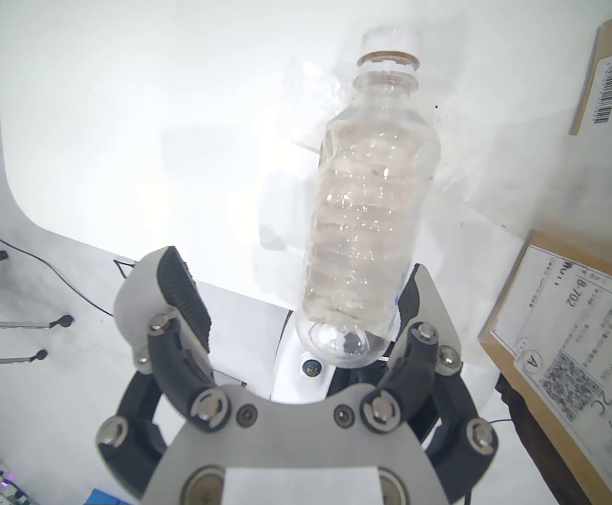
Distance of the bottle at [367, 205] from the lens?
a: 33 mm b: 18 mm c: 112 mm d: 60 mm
c: 112 mm
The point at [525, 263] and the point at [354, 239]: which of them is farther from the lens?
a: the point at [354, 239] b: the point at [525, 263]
b: the point at [525, 263]
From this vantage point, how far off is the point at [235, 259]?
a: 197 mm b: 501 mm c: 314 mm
a: 197 mm
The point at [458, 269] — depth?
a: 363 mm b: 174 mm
b: 174 mm
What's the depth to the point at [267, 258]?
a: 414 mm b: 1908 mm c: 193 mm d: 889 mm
c: 193 mm
